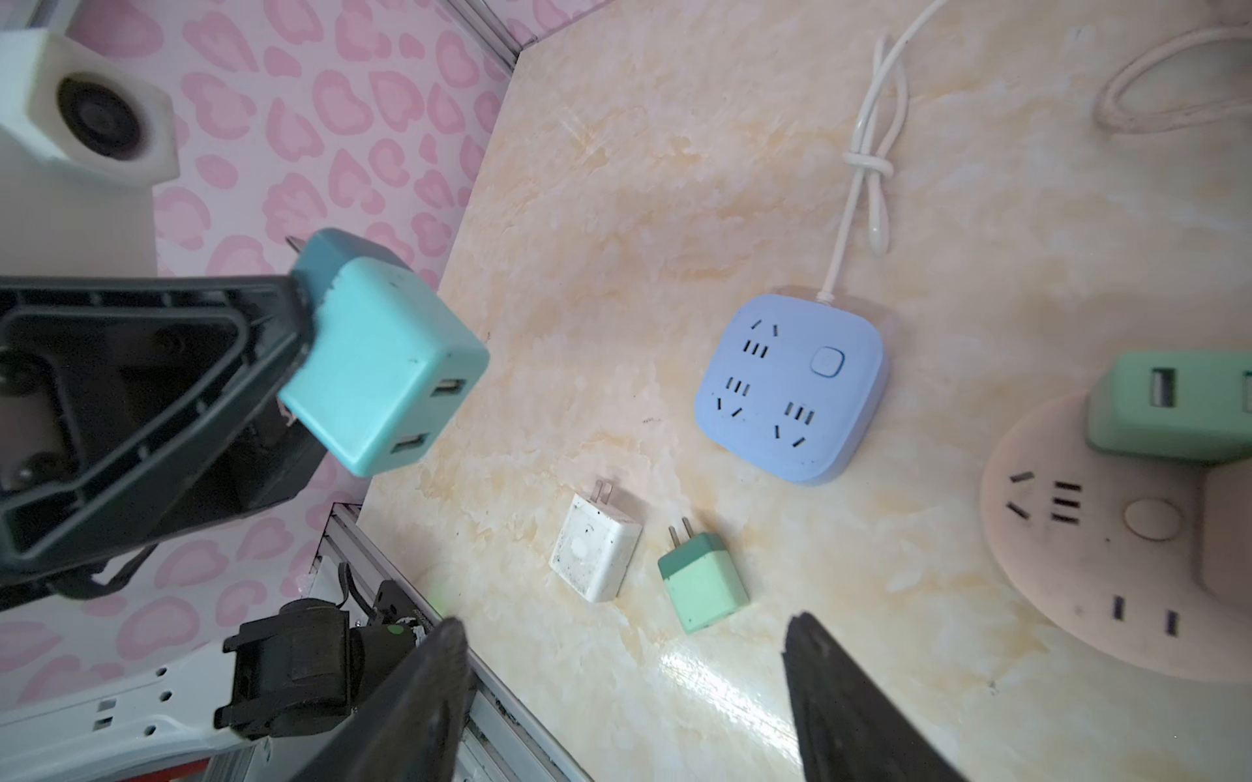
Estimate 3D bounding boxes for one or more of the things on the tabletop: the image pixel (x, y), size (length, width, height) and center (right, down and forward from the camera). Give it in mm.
white usb charger: [596, 541], [69, 50, 32], [-18, 104, 330] mm

